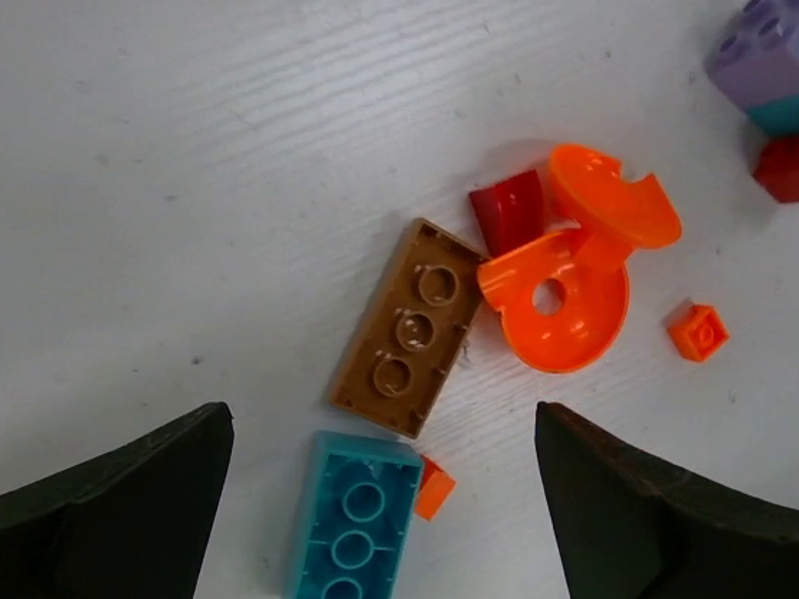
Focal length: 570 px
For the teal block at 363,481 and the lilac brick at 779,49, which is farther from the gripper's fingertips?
the lilac brick
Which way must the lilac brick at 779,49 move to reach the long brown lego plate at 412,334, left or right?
left
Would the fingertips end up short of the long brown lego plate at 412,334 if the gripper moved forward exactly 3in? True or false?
false
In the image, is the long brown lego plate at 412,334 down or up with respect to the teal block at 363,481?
up
